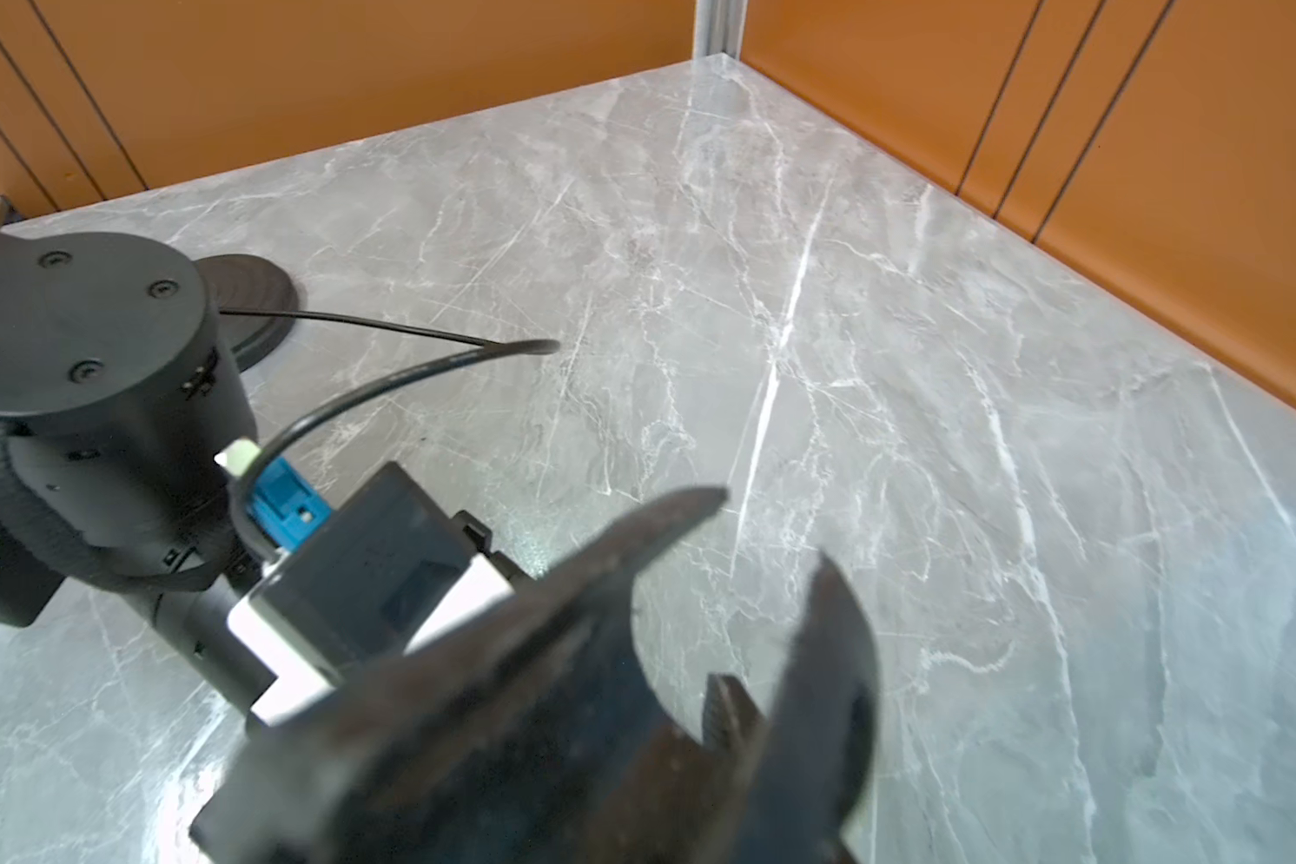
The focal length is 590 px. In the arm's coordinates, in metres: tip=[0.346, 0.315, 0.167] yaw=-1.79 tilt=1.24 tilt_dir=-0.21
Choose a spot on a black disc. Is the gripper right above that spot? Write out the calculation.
Black disc: at (247, 283)
Where the gripper would land: (606, 859)
Error right in the picture ≈ -0.240 m
Error up in the picture ≈ 0.282 m
Picture right, in the arm's axes = (cos(yaw), sin(yaw)) = (cos(-1.79), sin(-1.79)) = (-0.217, -0.976)
Picture up, in the arm's axes = (-sin(yaw), cos(yaw)) = (0.976, -0.217)
Move = error right · picture right + error up · picture up = -0.240 · (-0.217, -0.976) + 0.282 · (0.976, -0.217) = (0.327, 0.173) m
Target = tip + move = (0.346, 0.315) + (0.327, 0.173) = (0.673, 0.488) m
Length of the move = √(0.327² + 0.173²) = 0.370 m
Lined up (within 0.02 m)? 0.370 ≥ 0.02, so no
